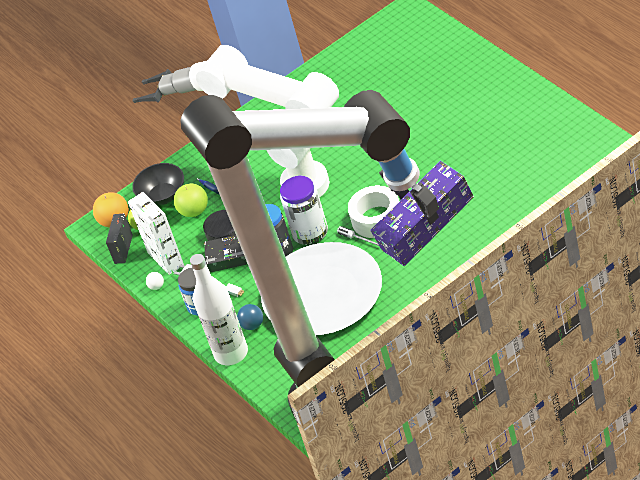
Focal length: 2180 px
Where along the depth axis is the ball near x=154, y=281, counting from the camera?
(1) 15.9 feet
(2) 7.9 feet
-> 1
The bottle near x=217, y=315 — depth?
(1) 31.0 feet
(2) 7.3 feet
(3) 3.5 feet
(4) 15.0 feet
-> 4
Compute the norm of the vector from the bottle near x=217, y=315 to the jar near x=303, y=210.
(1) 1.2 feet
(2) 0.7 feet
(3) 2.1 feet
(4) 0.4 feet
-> 1
